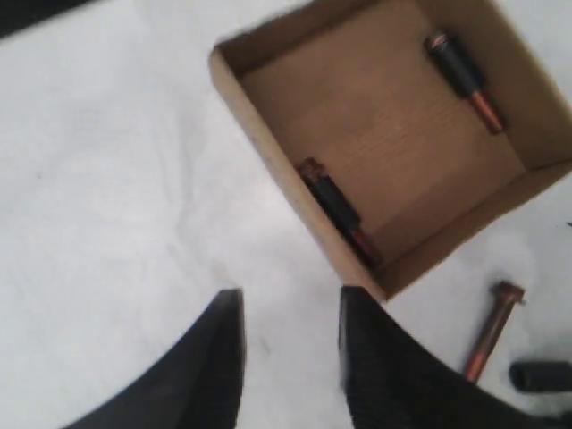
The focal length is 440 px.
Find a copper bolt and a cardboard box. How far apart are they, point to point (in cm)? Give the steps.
Copper bolt: pixel (507, 294), depth ≈ 27.8 cm
Cardboard box: pixel (334, 82), depth ≈ 29.4 cm
Difference across the image ≈ 17.3 cm
Depth difference = 29.4 - 27.8 = 1.6 cm
Straight-line distance = √(difference across the image² + depth difference²) = √(17.3² + 1.6²) = 17.4 cm
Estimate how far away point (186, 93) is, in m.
0.285
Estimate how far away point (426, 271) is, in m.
0.227
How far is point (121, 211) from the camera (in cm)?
26.6
